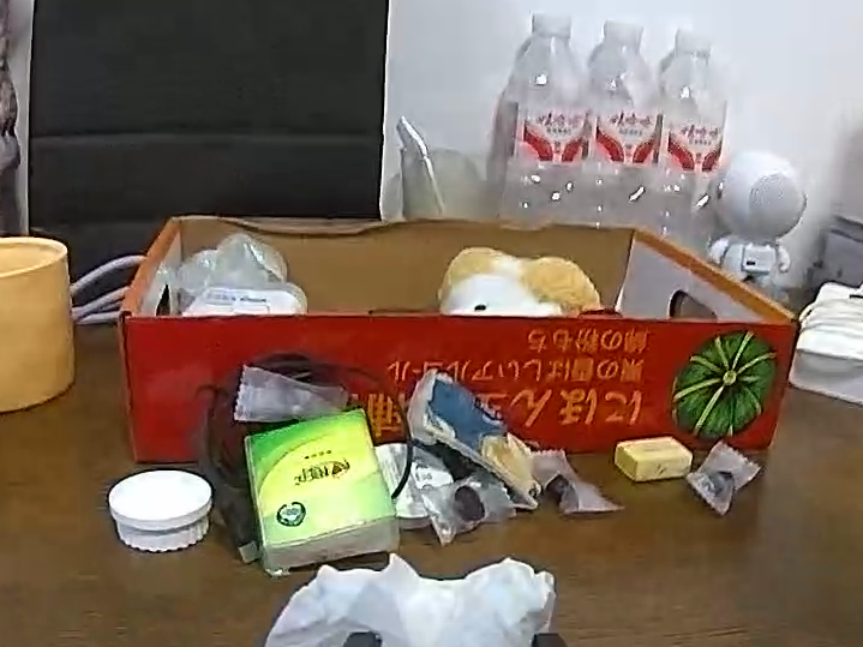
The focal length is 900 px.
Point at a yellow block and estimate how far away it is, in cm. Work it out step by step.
Pixel: (654, 462)
Edge pixels: (614, 463), (692, 456)
Apparent size = sqrt((692 - 614)^2 + (463 - 456)^2) = 78 px
Real size: about 3.8 cm
Depth = focal length * real size / apparent size = 900 * 3.8 / 78 = 43.8 cm
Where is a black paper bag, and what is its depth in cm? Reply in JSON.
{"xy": [219, 39], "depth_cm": 54.7}
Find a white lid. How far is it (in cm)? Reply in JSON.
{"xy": [162, 513], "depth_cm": 32.2}
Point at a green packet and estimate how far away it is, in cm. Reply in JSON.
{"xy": [319, 487], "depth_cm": 32.6}
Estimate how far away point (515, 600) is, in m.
0.125
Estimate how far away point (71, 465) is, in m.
0.384
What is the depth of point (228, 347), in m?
0.372
